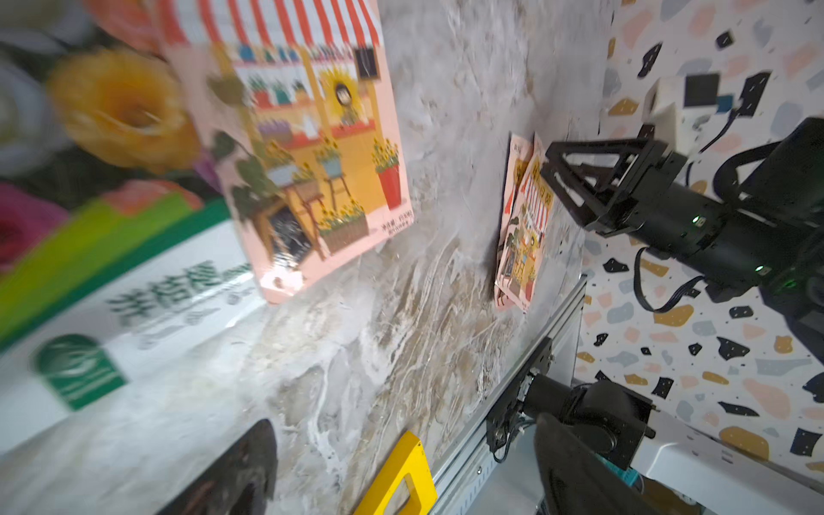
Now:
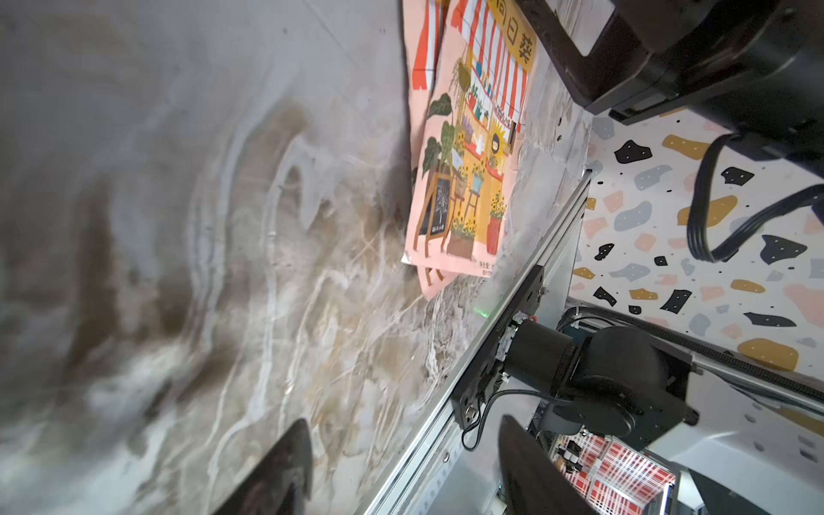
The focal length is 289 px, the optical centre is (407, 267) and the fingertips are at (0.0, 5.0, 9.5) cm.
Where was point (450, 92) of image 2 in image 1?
[518, 216]
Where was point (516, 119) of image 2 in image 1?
[542, 230]
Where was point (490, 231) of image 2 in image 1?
[527, 287]
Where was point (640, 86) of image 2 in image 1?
[601, 224]
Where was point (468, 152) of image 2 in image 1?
[522, 242]
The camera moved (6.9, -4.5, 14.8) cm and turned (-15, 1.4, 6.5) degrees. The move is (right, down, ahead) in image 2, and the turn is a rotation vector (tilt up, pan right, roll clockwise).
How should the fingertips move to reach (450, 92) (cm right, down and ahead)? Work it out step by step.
In image 1: (518, 216)
Lens distortion: small, but non-square pixels can throw off triangulation
Estimated depth ≈ 13.9 cm
Right of the camera ≈ 2.1 cm
Down from the camera ≈ -7.9 cm
From the fingertips = (right, down, depth) - fingertips = (2.1, -7.9, 13.9) - (0.0, 5.0, 9.5) = (2.1, -12.9, 4.4) cm
Is that point where the fingertips would close? no
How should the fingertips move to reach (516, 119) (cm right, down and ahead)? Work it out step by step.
In image 1: (542, 230)
Lens distortion: small, but non-square pixels can throw off triangulation
Estimated depth ≈ 20.1 cm
Right of the camera ≈ 7.6 cm
Down from the camera ≈ -9.7 cm
From the fingertips = (right, down, depth) - fingertips = (7.6, -9.7, 20.1) - (0.0, 5.0, 9.5) = (7.6, -14.7, 10.6) cm
Is that point where the fingertips would close? no
